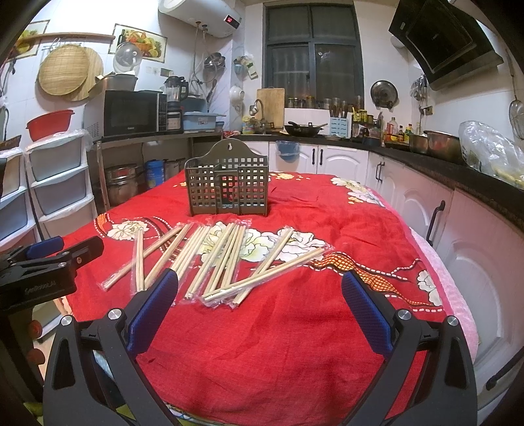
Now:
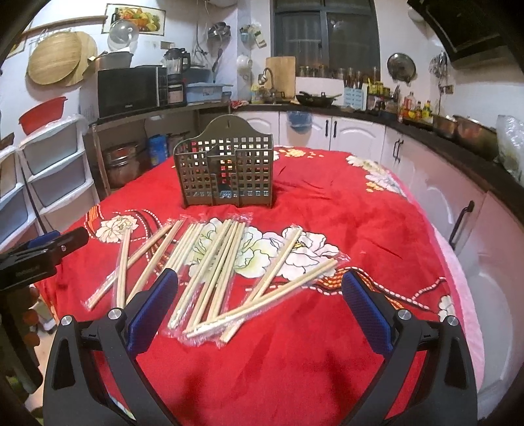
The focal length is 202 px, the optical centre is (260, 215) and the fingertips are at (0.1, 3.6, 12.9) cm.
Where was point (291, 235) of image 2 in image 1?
[285, 233]
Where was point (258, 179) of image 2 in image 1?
[256, 192]
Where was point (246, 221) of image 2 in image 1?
[246, 224]
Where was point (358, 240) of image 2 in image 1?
[341, 236]
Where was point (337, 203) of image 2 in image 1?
[323, 210]
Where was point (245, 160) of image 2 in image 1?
[245, 176]
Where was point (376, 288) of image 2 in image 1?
[358, 267]
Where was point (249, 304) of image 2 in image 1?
[255, 276]
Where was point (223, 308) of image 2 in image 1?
[234, 281]
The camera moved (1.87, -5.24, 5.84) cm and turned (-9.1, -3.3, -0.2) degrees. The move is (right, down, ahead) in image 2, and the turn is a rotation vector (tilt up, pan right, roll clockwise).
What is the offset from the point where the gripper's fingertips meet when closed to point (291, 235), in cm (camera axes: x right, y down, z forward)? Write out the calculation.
Match in image 1: (285, 233)
Lens distortion: small
Corrected for the turn = (285, 233) rotated by (9.1, 3.3, 0.2) degrees = (297, 201)
Disparity in y = 201 - 235 = -34 px
Pixels from centre = 201 - 215 = -14 px
Depth = (focal length * move down - pixels from centre * move ahead) / disparity = (202 * (-5.24) - (-14) * 5.84) / (-34) = (-1058.48 - (-81.76)) / (-34) = -976.72 / (-34) = 28.7 cm
Right of the camera = (x - centre x) * depth / focal length = (291 - 260) * 28.7 / 202 = 4.4 cm
Down from the camera = (y - centre y) * depth / focal length = (235 - 215) * 28.7 / 202 = 2.8 cm
Offset = (right, down, depth) - fingertips = (4.4, 2.8, 28.7) - (0.1, 3.6, 12.9) = (4.3, -0.8, 15.8) cm
Is that point where the fingertips would close? no
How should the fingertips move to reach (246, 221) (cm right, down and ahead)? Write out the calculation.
Match in image 1: (246, 224)
Lens distortion: small
Corrected for the turn = (246, 224) rotated by (9.1, 3.3, 0.2) degrees = (258, 192)
Disparity in y = 192 - 221 = -29 px
Pixels from centre = 192 - 215 = -23 px
Depth = (focal length * move down - pixels from centre * move ahead) / disparity = (202 * (-5.24) - (-23) * 5.84) / (-29) = (-1058.48 - (-134.32)) / (-29) = -924.16 / (-29) = 31.9 cm
Right of the camera = (x - centre x) * depth / focal length = (246 - 260) * 31.9 / 202 = -2.2 cm
Down from the camera = (y - centre y) * depth / focal length = (221 - 215) * 31.9 / 202 = 0.9 cm
Offset = (right, down, depth) - fingertips = (-2.2, 0.9, 31.9) - (0.1, 3.6, 12.9) = (-2.3, -2.7, 19.0) cm
Is that point where the fingertips would close? no
